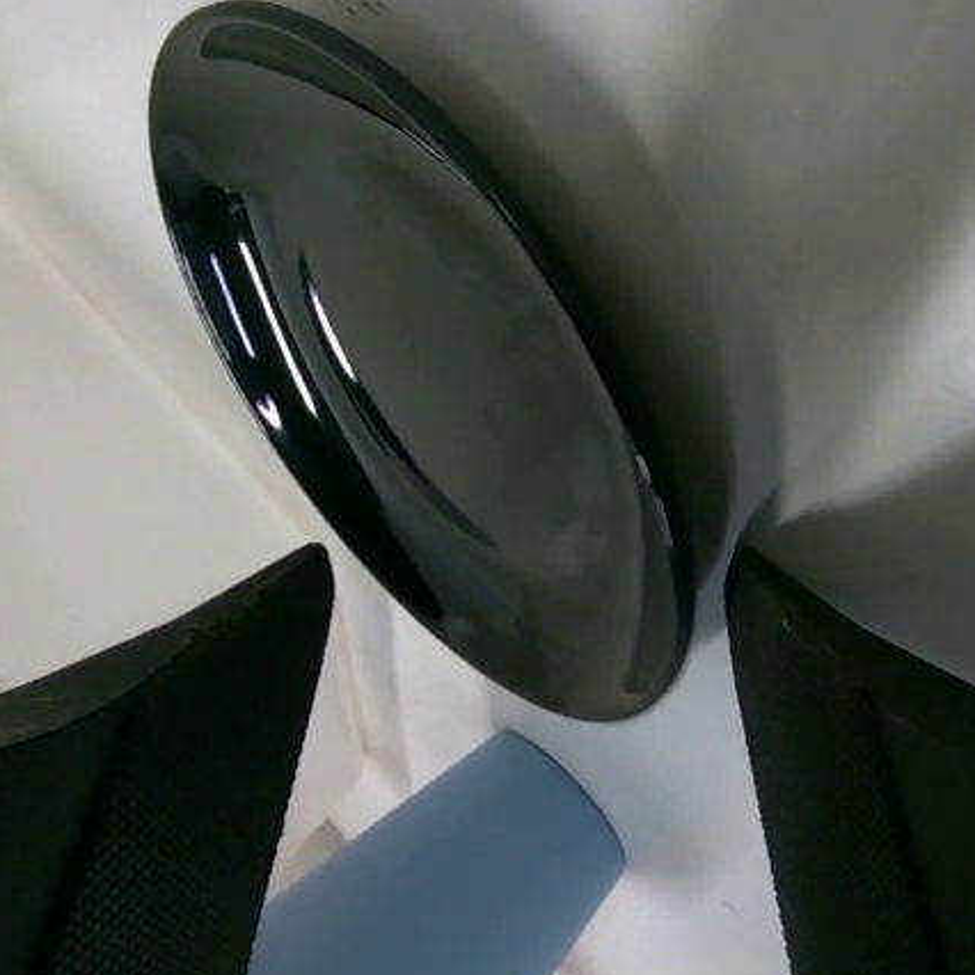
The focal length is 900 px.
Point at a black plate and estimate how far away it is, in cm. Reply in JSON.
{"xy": [401, 344], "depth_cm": 17.5}
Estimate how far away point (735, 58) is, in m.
0.10
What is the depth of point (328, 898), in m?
0.24
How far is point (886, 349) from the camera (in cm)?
10.2
